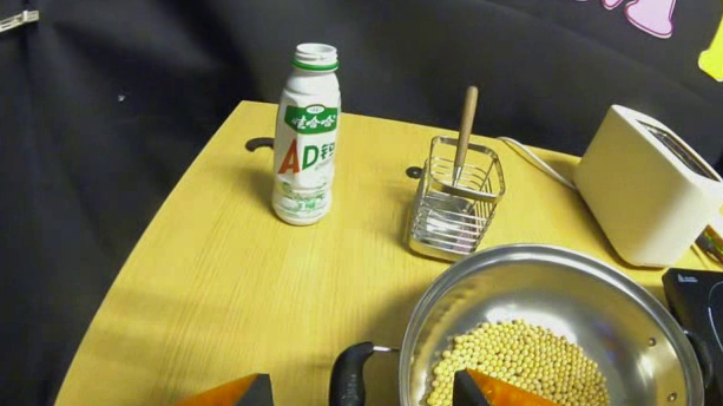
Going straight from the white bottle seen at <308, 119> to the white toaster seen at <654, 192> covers forty-three centimetres.
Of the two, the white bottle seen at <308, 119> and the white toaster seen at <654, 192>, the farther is the white toaster.
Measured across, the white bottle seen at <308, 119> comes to six centimetres.
